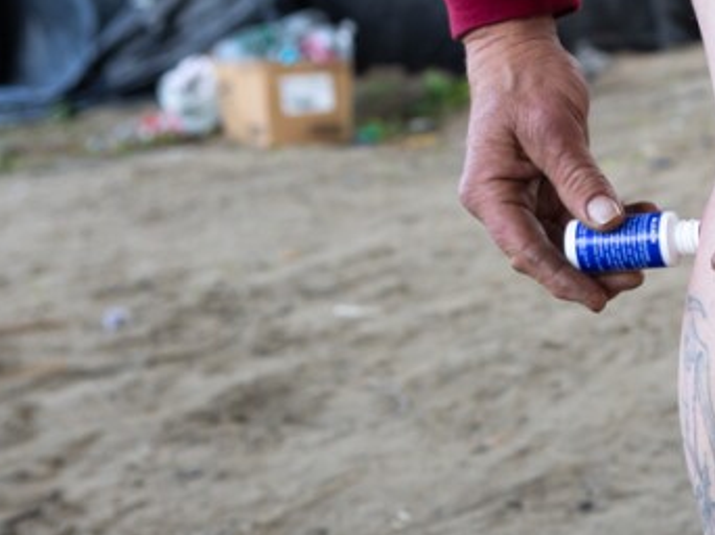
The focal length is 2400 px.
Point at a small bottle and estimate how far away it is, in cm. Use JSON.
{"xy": [632, 243], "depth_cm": 138.2}
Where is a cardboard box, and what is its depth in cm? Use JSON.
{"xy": [285, 103], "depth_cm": 476.4}
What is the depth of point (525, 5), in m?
1.478
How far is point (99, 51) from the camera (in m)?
5.883
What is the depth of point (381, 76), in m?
5.647
